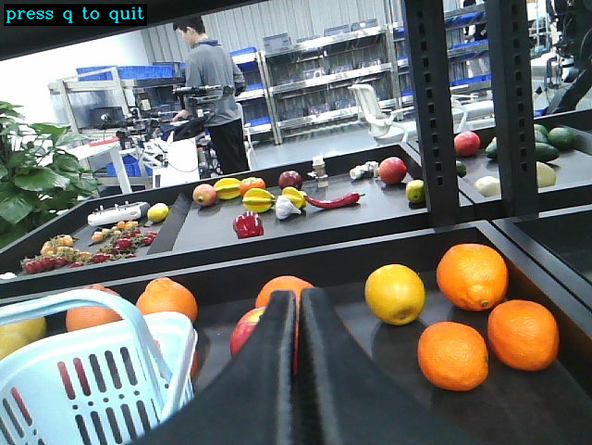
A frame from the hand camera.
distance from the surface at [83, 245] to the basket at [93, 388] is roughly 39 inches
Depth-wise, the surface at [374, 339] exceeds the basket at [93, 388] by 6 inches.
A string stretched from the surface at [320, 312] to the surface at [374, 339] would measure 23 inches.
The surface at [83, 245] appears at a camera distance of 55 inches.
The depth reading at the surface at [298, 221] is 48 inches.
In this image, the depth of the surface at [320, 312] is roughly 4 inches.
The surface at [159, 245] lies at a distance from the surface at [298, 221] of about 14 inches.
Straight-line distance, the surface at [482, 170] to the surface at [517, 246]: 26 inches.
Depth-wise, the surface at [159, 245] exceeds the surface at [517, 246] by 19 inches.
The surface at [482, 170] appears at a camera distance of 51 inches.
